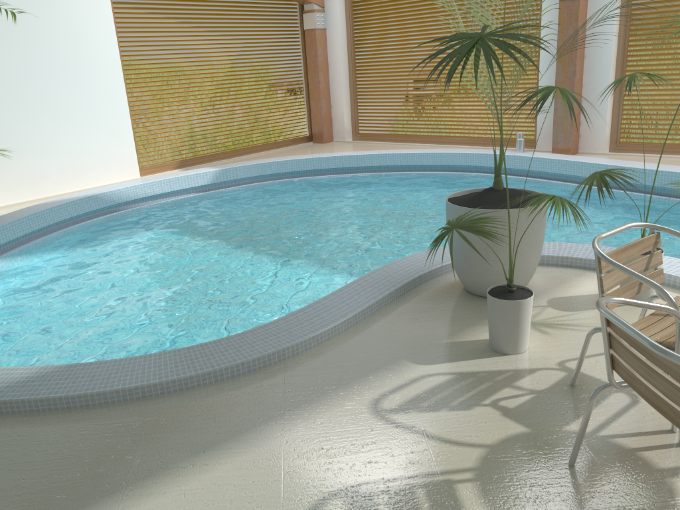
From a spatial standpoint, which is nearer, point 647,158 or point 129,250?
point 129,250

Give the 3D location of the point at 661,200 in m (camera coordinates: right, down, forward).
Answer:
(3.87, -0.66, 7.10)

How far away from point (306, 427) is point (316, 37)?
9.98m

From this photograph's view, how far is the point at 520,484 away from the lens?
2245 mm

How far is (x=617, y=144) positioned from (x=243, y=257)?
615 centimetres

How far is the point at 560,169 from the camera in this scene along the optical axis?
830cm

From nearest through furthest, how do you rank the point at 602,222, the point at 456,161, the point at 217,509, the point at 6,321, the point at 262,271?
the point at 217,509, the point at 6,321, the point at 262,271, the point at 602,222, the point at 456,161

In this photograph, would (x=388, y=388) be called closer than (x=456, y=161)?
Yes

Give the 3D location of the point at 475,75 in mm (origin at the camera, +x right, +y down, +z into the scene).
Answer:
(567, -750, 2459)

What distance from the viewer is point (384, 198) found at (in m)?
8.08

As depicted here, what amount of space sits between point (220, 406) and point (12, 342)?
2368mm

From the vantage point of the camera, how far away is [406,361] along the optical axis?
3.21m

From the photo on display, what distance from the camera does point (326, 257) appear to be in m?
5.82

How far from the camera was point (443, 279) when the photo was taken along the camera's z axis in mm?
4332

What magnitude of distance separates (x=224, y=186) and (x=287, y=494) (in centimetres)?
769

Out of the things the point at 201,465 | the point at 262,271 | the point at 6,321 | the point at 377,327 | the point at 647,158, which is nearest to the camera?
the point at 201,465

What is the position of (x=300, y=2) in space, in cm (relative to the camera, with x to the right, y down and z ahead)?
(-75, -480, 1123)

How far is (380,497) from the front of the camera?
7.30 feet

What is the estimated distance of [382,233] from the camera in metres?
6.50

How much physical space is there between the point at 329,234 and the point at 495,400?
13.1 feet

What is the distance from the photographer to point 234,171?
30.9 feet

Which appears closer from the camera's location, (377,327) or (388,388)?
(388,388)

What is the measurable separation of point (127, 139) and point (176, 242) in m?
3.19
